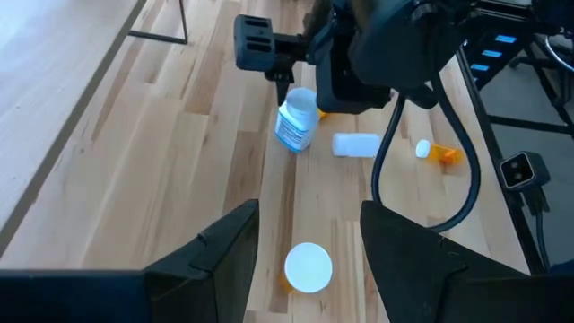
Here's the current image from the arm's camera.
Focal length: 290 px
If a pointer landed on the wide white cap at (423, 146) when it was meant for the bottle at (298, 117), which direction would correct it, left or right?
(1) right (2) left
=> 2
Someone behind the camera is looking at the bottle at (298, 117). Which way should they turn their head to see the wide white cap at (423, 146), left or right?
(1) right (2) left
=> 1
